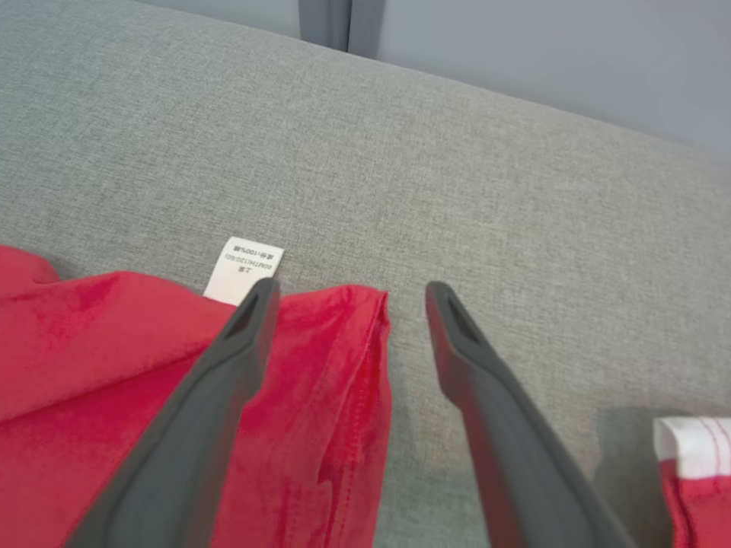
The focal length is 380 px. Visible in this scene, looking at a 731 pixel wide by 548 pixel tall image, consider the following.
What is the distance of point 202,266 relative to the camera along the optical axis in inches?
6.30

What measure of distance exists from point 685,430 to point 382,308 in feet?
0.366

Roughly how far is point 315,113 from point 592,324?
0.573 ft

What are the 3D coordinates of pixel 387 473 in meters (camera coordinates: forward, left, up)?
(0.141, -0.009, -0.076)

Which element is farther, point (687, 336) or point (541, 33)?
point (541, 33)

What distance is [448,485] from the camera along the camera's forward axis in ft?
0.468

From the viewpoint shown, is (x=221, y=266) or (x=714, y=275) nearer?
(x=221, y=266)

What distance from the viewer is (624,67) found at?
430mm

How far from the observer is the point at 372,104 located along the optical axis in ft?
0.683

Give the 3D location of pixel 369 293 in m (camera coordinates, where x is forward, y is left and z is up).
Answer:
(0.156, -0.002, -0.008)

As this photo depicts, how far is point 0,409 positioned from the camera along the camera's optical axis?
4.83 inches

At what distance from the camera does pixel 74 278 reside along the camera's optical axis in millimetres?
151

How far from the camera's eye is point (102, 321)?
0.445 ft

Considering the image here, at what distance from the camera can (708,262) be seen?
19.5 centimetres

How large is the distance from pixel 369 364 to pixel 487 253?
0.079 metres

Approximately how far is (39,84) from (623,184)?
0.325 m

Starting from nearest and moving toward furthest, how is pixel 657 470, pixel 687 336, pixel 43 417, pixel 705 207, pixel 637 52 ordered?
pixel 43 417 < pixel 657 470 < pixel 687 336 < pixel 705 207 < pixel 637 52

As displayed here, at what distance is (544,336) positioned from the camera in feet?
0.550

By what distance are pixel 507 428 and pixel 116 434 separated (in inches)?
5.28

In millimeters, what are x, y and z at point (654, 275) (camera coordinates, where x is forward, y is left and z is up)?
(187, -145, -1)

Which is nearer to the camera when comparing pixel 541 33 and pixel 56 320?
pixel 56 320

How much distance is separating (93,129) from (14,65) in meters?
0.073

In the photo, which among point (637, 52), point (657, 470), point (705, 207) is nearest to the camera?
point (657, 470)
